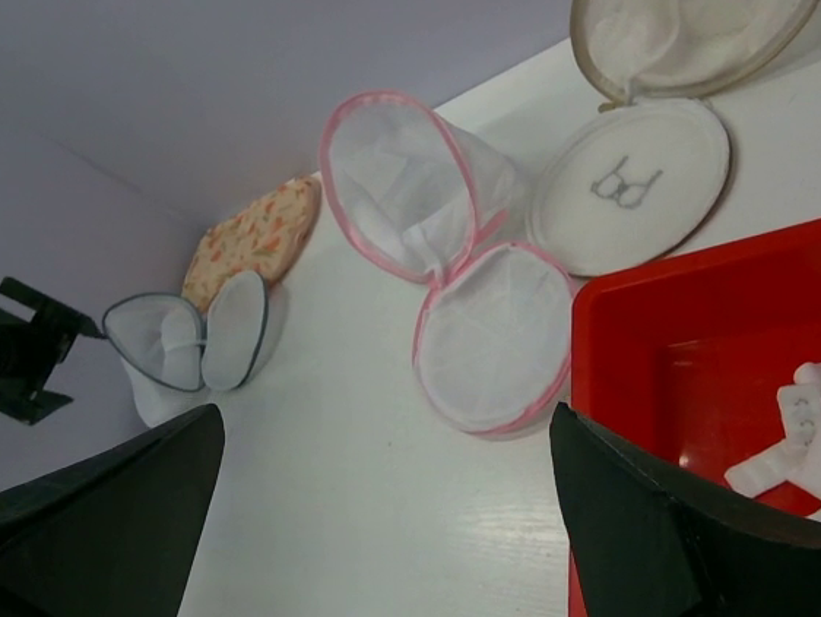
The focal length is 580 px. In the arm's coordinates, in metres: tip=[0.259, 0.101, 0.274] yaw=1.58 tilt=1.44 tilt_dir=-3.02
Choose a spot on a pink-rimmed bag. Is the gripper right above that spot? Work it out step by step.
Pink-rimmed bag: pixel (417, 190)
Spot straight below the gripper: (712, 559)
Error right in the picture ~ -0.166 m
Error up in the picture ~ 0.352 m
Picture right, in the arm's axes = (cos(yaw), sin(yaw)) = (cos(1.58), sin(1.58)) = (-0.009, 1.000)
Picture up, in the arm's axes = (-sin(yaw), cos(yaw)) = (-1.000, -0.009)
Move = error right * picture right + error up * picture up = -0.166 * (-0.009, 1.000) + 0.352 * (-1.000, -0.009) = (-0.351, -0.169) m
Target = tip + move = (0.259, 0.101) + (-0.351, -0.169) = (-0.092, -0.068) m
Length of the move = sqrt((-0.351)**2 + (-0.169)**2) = 0.390 m
Lined up (within 0.02 m)? 0.390 >= 0.02, so no
